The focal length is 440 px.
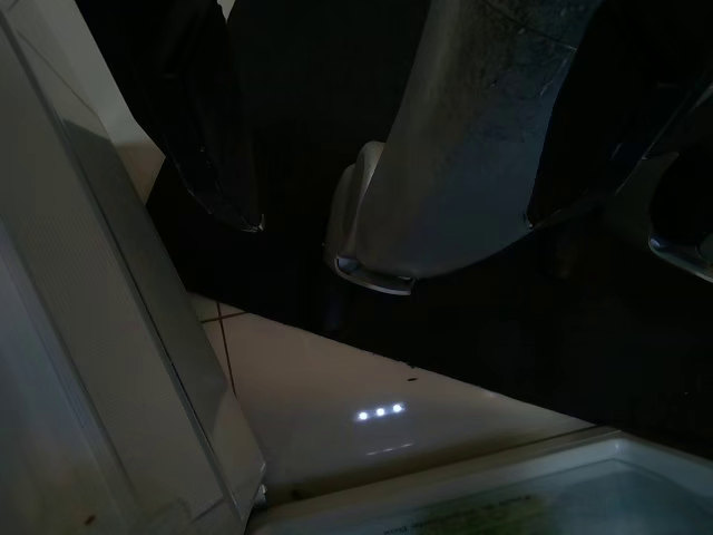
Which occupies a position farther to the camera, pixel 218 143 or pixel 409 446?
pixel 409 446

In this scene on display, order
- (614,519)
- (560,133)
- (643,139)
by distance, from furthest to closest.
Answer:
(614,519)
(560,133)
(643,139)

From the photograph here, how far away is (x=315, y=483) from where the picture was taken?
596mm

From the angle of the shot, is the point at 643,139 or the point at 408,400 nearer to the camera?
the point at 643,139

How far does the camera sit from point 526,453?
0.575 meters

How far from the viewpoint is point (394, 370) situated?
2.043 ft

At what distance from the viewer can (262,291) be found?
2.030 ft

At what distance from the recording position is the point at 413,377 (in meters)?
0.624

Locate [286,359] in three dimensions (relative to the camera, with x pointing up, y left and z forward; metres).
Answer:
(-0.112, 0.099, 0.612)

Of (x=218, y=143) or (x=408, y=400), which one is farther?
(x=408, y=400)

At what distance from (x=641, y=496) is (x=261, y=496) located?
1.458 feet

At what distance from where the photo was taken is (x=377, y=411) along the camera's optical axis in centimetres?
61.4

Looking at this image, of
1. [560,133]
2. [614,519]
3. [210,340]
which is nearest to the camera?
[560,133]

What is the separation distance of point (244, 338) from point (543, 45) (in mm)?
565

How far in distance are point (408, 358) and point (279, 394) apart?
0.604ft

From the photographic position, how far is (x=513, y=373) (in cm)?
63.6

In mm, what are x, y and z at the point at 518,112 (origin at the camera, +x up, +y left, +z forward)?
(42, -40, 113)

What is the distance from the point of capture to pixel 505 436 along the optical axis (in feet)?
2.046

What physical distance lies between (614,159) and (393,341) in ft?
1.840

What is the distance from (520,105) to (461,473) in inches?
21.28

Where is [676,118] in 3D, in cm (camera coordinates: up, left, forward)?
(2.5, -4.9, 6.9)

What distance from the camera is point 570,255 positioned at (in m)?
0.647

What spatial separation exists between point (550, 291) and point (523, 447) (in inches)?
8.81
